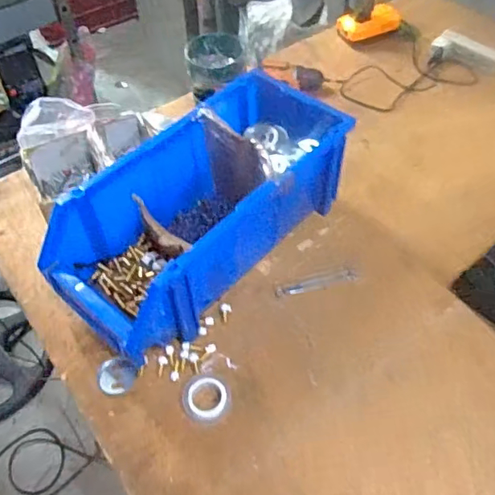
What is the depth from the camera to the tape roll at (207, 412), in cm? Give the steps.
Edge pixels: (206, 374), (206, 422)
Physical span across the line of sight ~ 6.3 cm
Span in the image = 422 - 374 = 48 px
Focal length ~ 510 px
Distance = focal length * physical span / span in the image = 510 * 6.3 / 48 = 66.9 cm
